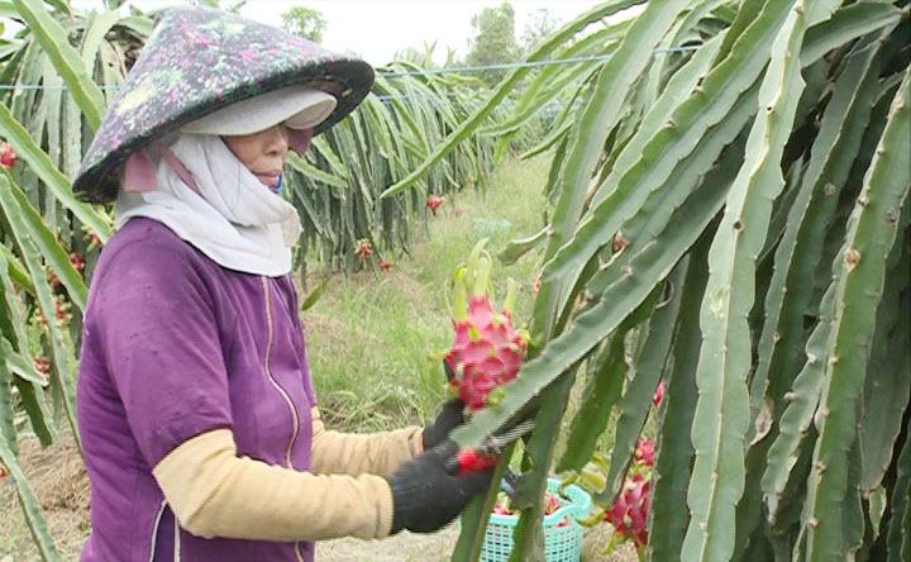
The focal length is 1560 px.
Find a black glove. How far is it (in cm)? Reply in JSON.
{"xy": [432, 490], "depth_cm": 191.8}
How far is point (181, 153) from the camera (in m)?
1.95
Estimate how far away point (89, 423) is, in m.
1.96
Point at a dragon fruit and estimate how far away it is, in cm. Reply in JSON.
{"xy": [482, 336], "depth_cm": 186.4}
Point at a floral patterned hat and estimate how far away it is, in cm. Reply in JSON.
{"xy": [208, 84], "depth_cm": 188.8}
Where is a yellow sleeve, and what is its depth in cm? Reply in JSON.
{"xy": [266, 495], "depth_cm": 185.6}
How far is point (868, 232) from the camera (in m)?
1.53
